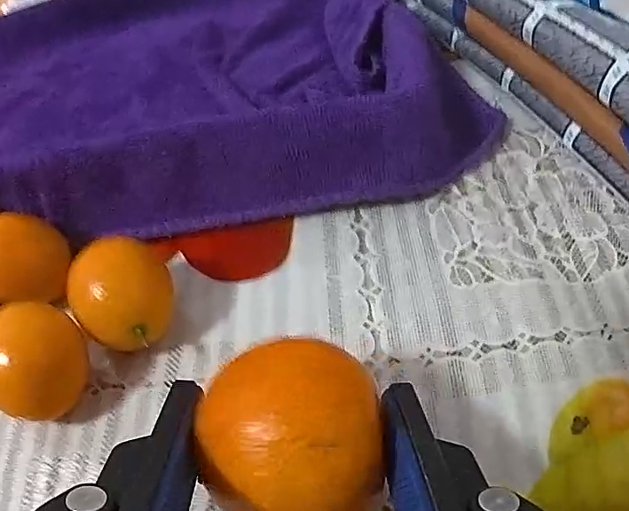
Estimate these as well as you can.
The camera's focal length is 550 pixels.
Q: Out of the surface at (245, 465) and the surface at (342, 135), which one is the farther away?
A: surface at (342, 135)
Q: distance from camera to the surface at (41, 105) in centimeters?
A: 26
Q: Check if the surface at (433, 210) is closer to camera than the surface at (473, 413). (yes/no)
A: No.
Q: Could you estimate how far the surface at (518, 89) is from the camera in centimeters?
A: 21
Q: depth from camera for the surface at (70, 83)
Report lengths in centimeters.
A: 28
